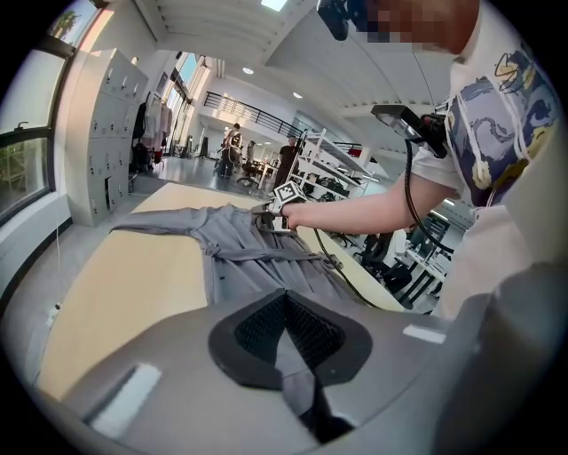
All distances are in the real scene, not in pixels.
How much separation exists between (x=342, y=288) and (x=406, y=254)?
1846 millimetres

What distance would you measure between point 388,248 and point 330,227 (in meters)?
1.737

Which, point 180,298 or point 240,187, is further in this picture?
point 240,187

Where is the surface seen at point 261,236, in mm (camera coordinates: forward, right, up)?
(510, -83, -45)

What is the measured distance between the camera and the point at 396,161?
316.4 centimetres

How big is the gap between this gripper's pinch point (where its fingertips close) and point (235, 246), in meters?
0.320

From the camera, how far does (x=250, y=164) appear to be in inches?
138.36

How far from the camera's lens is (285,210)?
0.417 m

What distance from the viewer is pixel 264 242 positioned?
0.491 metres

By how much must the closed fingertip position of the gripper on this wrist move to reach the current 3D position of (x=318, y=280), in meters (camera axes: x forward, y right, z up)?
(0.284, 0.102, -0.119)

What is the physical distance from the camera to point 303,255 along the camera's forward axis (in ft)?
1.588

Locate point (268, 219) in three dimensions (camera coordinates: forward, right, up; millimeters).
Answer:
(484, -53, 19)

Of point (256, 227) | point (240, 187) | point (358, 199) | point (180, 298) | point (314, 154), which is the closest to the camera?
point (180, 298)

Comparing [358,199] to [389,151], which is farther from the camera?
[389,151]

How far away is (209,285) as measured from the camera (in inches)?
9.71

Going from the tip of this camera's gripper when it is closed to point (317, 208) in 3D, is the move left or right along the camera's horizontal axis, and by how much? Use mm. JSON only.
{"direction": "right", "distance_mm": 91}

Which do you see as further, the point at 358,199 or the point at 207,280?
the point at 358,199

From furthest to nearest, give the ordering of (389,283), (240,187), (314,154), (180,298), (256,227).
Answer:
(240,187) → (314,154) → (389,283) → (256,227) → (180,298)

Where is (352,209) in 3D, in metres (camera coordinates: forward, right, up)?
(0.319, 0.179, 0.041)

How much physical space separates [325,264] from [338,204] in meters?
0.258

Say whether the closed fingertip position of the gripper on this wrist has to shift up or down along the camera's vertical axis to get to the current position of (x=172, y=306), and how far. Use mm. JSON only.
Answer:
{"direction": "down", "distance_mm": 98}

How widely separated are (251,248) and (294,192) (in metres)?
0.222

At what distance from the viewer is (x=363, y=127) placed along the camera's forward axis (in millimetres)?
2594

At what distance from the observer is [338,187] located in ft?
10.060

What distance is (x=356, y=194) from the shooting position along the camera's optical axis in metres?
3.558

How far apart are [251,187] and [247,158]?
2.695ft

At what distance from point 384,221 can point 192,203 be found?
73.9cm
